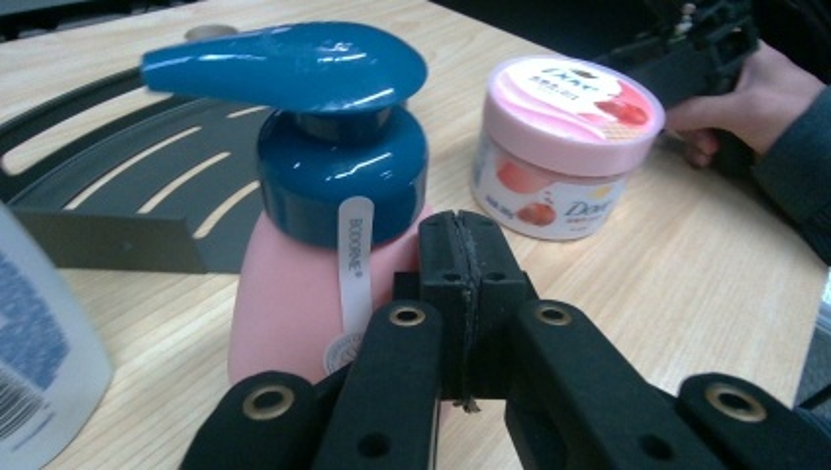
Prompt: After rotating the image 360 degrees, does the jar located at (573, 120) appear to the left of the bottle located at (312, 226)?
Response: no

Prompt: With the gripper at the image centre, which of its sides is more likely to bump the jar, left or right?
Response: right

